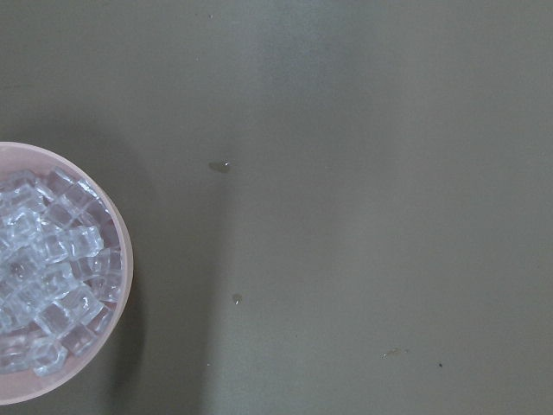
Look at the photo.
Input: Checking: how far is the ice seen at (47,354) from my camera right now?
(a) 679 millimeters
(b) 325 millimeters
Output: b
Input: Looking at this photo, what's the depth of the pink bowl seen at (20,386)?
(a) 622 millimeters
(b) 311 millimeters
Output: b
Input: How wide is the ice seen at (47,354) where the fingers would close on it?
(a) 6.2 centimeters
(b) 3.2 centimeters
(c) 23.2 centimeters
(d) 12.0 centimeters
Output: b
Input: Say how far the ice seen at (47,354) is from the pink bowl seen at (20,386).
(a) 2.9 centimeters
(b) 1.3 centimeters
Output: a
